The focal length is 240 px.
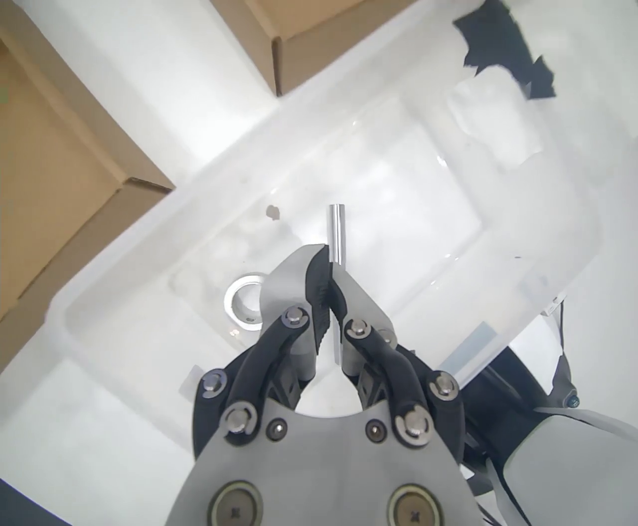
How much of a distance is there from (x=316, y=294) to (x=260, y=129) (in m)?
0.164

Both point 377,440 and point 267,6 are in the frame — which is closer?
point 377,440

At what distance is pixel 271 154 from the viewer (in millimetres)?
208

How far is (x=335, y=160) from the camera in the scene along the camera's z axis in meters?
0.219

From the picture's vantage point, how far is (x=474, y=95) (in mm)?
228

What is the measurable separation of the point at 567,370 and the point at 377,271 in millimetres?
869

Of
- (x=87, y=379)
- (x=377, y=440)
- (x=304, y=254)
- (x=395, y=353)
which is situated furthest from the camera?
(x=87, y=379)

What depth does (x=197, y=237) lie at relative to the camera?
0.679 ft

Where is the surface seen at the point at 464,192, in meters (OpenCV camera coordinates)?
(0.155, -0.076, 0.245)

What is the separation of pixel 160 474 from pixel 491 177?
1.548 feet

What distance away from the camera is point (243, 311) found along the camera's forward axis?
0.223 m

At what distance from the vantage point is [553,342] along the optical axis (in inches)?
23.86

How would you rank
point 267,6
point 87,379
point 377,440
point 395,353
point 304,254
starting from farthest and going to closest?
1. point 87,379
2. point 267,6
3. point 304,254
4. point 395,353
5. point 377,440

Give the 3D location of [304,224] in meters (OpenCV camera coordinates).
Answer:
(-0.011, -0.037, 0.223)

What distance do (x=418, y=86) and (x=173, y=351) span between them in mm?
341

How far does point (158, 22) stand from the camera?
176mm

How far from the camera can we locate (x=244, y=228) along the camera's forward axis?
0.214 meters

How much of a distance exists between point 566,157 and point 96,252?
1.580ft

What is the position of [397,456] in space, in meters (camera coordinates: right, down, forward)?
(0.019, 0.045, 0.054)

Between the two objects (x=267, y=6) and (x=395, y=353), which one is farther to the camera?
(x=267, y=6)

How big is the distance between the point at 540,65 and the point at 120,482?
2.119 feet

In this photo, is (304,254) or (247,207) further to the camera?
(247,207)

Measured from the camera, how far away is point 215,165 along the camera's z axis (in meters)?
0.201
